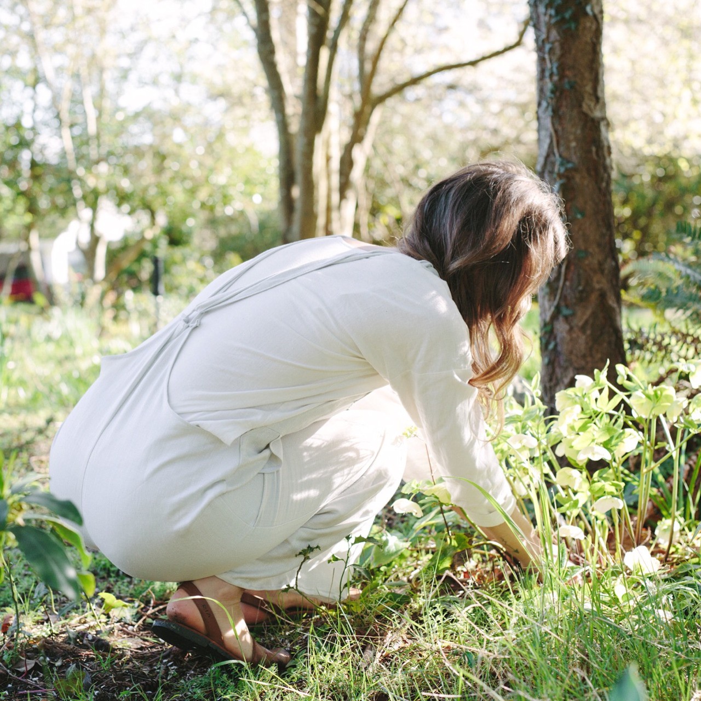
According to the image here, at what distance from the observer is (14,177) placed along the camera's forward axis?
32.7ft

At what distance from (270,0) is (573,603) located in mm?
5743

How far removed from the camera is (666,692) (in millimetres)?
1214

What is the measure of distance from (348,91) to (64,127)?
13.5 ft

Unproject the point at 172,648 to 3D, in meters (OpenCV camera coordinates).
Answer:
(-0.46, 0.77, 1.80)

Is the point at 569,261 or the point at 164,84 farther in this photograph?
the point at 164,84

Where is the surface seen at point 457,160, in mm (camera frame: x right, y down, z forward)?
(1719, -3062, 11219)

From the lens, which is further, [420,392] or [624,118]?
[624,118]

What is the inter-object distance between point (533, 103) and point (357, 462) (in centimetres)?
957

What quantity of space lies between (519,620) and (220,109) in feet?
34.3

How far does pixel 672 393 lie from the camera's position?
5.32 feet

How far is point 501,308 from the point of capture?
5.50 ft

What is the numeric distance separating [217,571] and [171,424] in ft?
1.27

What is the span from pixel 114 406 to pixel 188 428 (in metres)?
0.26

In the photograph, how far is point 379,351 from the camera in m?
1.53

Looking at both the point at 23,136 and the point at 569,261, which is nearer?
the point at 569,261

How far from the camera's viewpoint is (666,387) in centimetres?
162

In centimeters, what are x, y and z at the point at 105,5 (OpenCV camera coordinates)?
(-328, -463, 934)

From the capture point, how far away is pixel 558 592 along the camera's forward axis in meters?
1.49

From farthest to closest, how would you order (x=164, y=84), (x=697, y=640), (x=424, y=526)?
(x=164, y=84) > (x=424, y=526) > (x=697, y=640)

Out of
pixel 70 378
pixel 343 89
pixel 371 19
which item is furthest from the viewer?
pixel 343 89

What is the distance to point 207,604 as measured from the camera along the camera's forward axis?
1621mm

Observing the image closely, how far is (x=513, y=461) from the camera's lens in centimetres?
179
